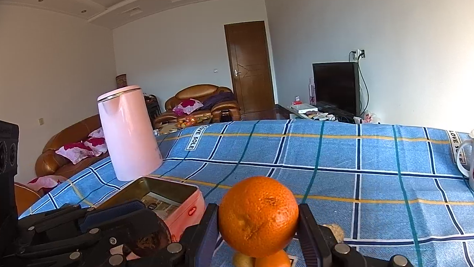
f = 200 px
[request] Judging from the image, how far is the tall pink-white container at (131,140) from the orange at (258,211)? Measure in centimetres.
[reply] about 42.7 centimetres
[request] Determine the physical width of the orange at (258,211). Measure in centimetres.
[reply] about 4.3 centimetres
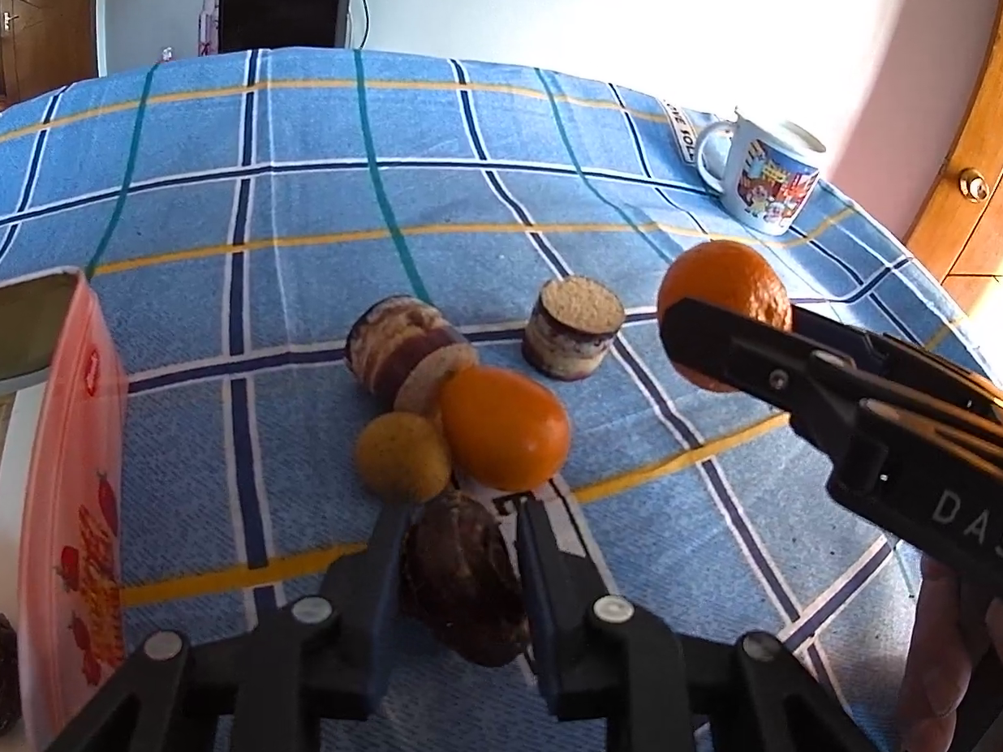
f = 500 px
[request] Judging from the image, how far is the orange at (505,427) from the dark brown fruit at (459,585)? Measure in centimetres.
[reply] about 4.8 centimetres
